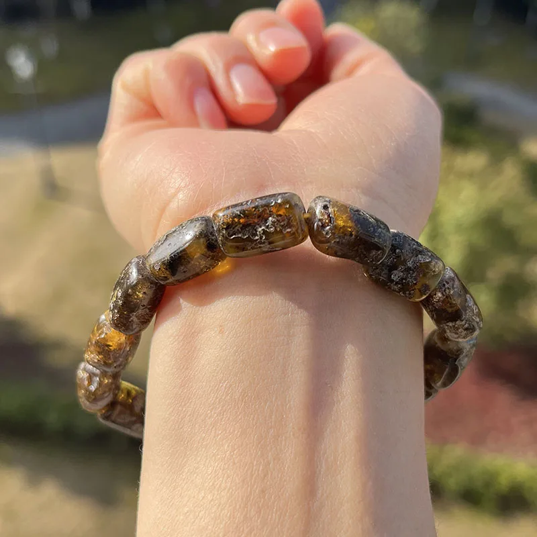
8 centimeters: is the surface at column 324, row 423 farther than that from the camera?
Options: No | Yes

Yes

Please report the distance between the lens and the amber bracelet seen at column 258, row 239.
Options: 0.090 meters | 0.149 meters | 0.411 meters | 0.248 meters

0.149 meters

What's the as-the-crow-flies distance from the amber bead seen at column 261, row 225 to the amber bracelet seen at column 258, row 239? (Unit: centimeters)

0.3 centimeters.

